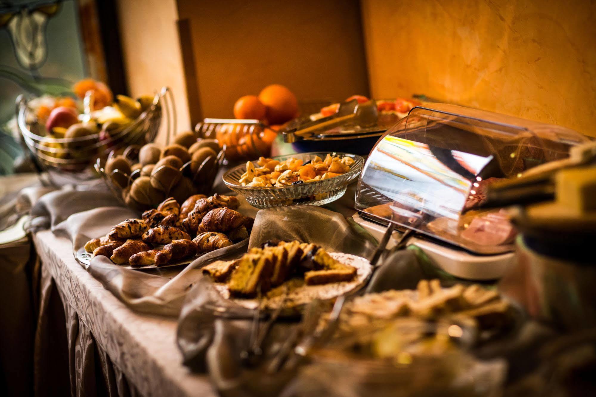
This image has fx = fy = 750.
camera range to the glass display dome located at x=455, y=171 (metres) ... 1.051
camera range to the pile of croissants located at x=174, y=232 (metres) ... 1.236
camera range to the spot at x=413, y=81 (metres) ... 1.809
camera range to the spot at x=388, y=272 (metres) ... 0.962
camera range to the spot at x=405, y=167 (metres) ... 1.129
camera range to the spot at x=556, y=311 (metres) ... 0.809
